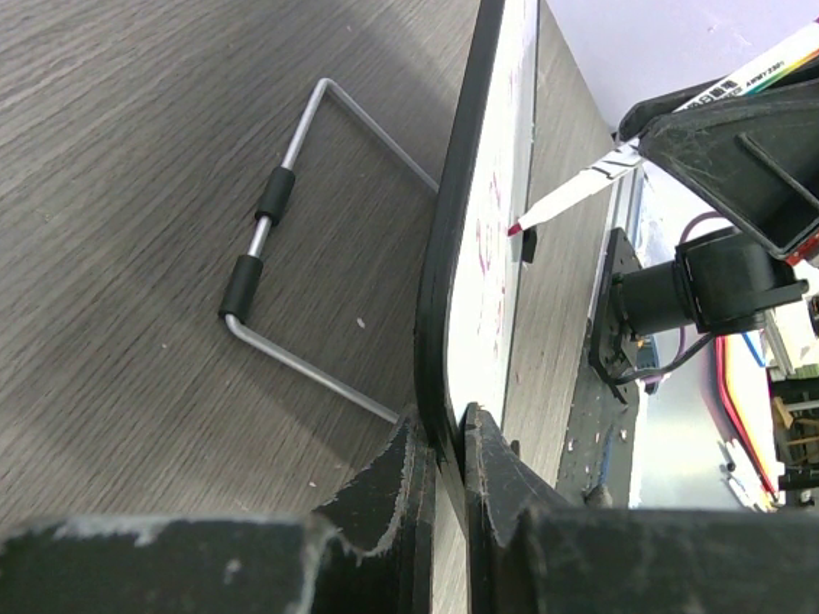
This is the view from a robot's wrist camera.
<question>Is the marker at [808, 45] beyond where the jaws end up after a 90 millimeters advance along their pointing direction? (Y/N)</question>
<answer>Y</answer>
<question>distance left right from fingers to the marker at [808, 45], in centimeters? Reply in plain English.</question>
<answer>Centering the tool tip on the marker at [808, 45] calls for a sideways translation of 12.5 centimeters right.</answer>
